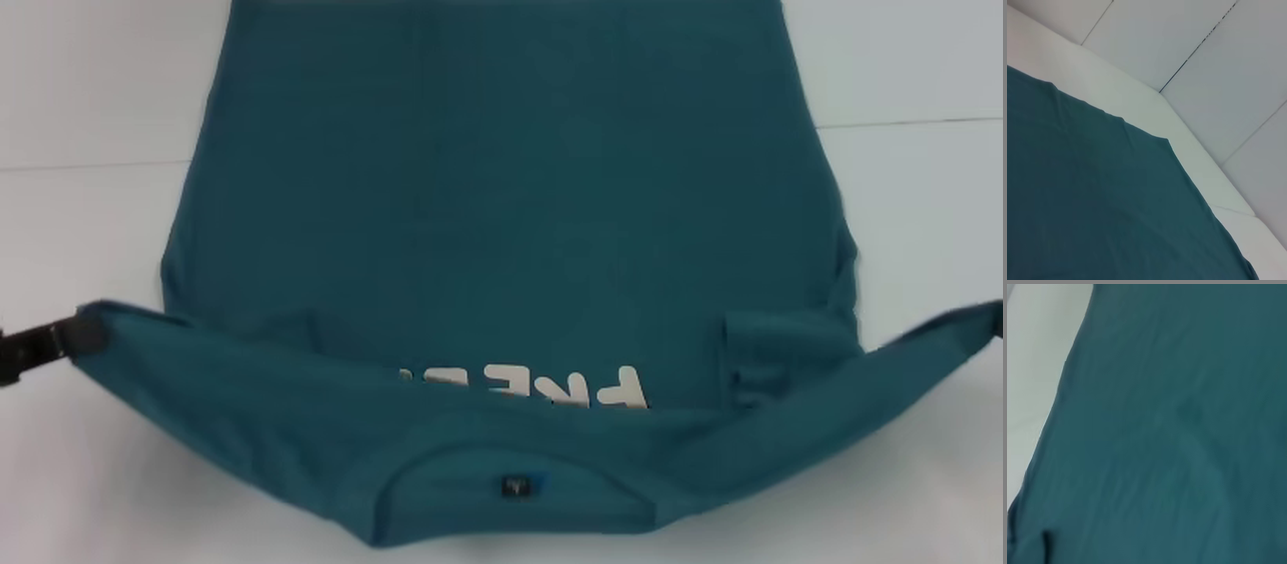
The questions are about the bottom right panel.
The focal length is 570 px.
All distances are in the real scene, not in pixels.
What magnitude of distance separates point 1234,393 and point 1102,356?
27.6 cm

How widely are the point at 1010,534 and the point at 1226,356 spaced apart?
0.323 m

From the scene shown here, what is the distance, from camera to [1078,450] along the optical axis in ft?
2.143

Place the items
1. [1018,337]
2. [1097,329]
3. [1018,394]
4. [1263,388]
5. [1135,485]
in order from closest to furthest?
[1263,388] < [1135,485] < [1097,329] < [1018,394] < [1018,337]

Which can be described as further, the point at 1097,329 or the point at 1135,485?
the point at 1097,329

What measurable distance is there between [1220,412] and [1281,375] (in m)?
0.063

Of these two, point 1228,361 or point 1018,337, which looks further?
point 1018,337

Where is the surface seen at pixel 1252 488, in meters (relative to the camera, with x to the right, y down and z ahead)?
(0.075, 0.046, 0.411)

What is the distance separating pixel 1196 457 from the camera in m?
0.475

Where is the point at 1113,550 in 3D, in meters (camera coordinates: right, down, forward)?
(-0.029, 0.108, 0.505)

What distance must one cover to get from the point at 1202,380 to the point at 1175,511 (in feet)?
0.416

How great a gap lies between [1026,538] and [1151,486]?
19.3 centimetres

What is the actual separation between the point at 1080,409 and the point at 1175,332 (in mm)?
161

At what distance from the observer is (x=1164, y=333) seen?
62.5cm

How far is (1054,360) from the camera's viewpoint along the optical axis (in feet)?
2.761

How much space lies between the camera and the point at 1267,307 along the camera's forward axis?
0.502m

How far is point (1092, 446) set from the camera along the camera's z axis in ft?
2.070

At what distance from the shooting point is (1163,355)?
0.602 m

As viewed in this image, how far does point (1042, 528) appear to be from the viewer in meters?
0.623

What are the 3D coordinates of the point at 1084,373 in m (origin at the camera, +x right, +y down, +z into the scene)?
(-0.080, -0.065, 0.737)

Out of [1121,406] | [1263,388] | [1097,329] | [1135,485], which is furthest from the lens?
[1097,329]

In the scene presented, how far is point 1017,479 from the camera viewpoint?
74.1 cm
